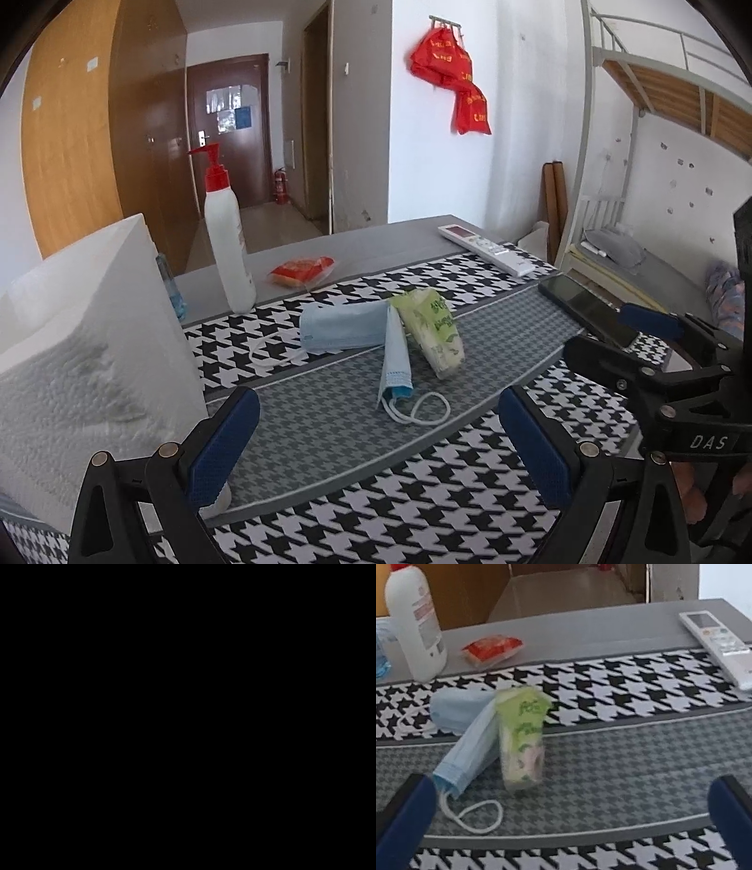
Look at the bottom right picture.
Comparing the point at (436, 577) with the point at (392, 633), the object at greater depth is the point at (436, 577).
Of the two, the point at (661, 680) and the point at (545, 800), the one nearest the camera is the point at (545, 800).
The point at (539, 781) appears at a camera distance of 9.3 inches.
Relative to the camera, the point at (558, 710) sits at a depth of 12.8 inches.
The distance separating the point at (545, 800) and the point at (558, 710) is roughly 4.3 inches.
